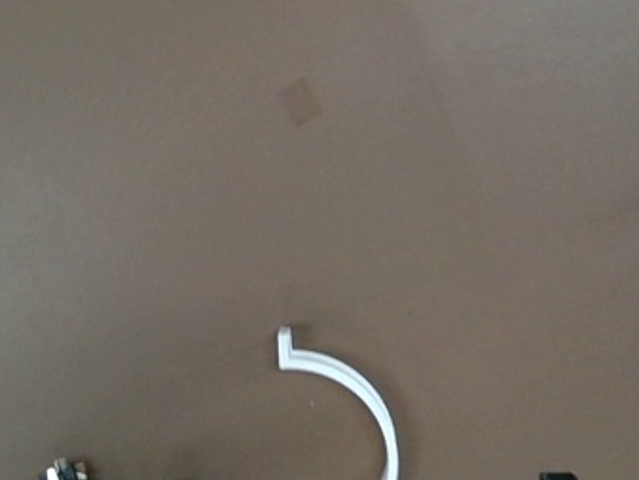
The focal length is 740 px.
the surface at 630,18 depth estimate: 512 millimetres
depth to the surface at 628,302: 541 millimetres
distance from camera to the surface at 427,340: 551 millimetres
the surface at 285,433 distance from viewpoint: 565 millimetres
